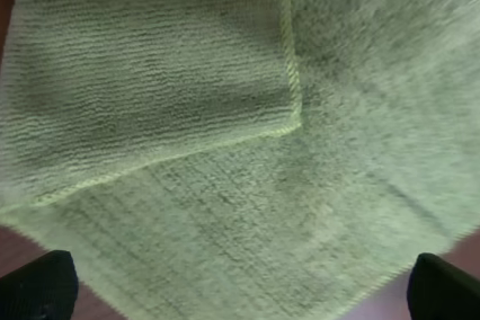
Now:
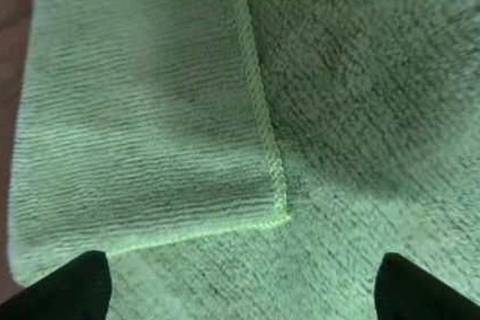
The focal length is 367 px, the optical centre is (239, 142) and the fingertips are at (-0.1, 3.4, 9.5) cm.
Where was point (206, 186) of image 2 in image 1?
[230, 97]
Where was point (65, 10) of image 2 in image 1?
out of view
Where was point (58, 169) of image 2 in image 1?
[63, 82]
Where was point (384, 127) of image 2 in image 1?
[382, 47]
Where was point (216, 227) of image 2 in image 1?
[241, 134]
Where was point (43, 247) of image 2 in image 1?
[53, 167]
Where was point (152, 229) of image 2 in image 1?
[182, 139]
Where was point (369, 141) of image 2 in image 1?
[371, 57]
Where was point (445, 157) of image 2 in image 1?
[420, 71]
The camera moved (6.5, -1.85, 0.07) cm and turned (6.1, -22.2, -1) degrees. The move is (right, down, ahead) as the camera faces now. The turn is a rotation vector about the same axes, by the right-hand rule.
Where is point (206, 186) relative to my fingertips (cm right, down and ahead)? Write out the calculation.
Match in image 1: (230, 97)
Lens distortion: small
Corrected for the turn = (230, 97) rotated by (-6.1, 22.2, 1) degrees = (379, 136)
Shift in x = 379 - 206 = 173 px
Pixels from centre = 379 - 239 = 140 px
Depth = (focal length * move right - pixels from centre * move ahead) / shift = (367 * 6.5 - 140 * 0.07) / 173 = (2385.5 - 9.8) / 173 = 2375.7 / 173 = 13.7 cm
Right of the camera = (x - centre x) * depth / focal length = (206 - 239) * 13.7 / 367 = -1.2 cm
Down from the camera = (y - centre y) * depth / focal length = (186 - 142) * 13.7 / 367 = 1.6 cm
From the fingertips = (right, down, depth) - fingertips = (-1.2, 1.6, 13.7) - (-0.1, 3.4, 9.5) = (-1.1, -1.8, 4.2) cm
Would closing now pinch that exact spot? no
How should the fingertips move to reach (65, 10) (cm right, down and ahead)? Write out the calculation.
Match in image 1: out of view, so can't triangulate
Estimated depth: about 13.7 cm
Right of the camera = (x - centre x) * depth / focal length = (65 - 239) * 13.7 / 367 = -6.5 cm
Down from the camera = (y - centre y) * depth / focal length = (10 - 142) * 13.7 / 367 = -4.9 cm
From the fingertips = (right, down, depth) - fingertips = (-6.5, -4.9, 13.7) - (-0.1, 3.4, 9.5) = (-6.4, -8.3, 4.2) cm
Would closing now pinch that exact spot? no
